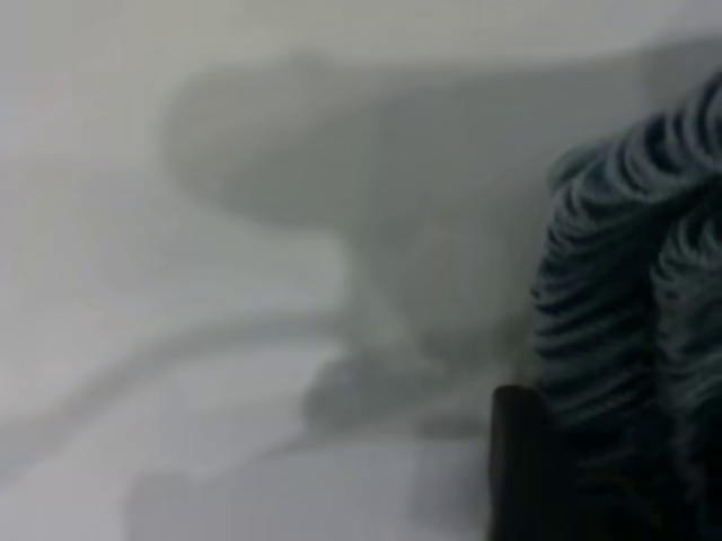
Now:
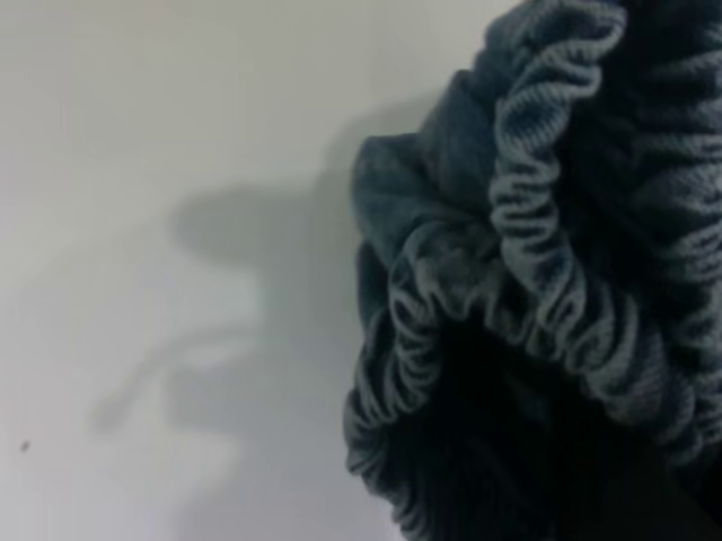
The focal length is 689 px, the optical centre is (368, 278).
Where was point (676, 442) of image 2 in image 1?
on the gripper
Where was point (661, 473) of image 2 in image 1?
on the gripper
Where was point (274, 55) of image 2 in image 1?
out of view
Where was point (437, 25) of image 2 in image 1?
out of view
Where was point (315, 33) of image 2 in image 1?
out of view
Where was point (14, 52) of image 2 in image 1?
out of view
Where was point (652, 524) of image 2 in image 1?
on the gripper
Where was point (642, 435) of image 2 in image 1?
on the gripper
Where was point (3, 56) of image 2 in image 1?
out of view
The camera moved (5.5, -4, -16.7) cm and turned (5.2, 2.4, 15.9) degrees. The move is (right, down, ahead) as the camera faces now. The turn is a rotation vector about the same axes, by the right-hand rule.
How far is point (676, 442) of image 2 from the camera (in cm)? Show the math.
Same point in image 1: it moves with the camera, so can't triangulate
Depth by eye ≈ 10.5 cm
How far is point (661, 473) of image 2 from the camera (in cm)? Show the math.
Same point in image 1: it moves with the camera, so can't triangulate
Depth by eye ≈ 9.8 cm
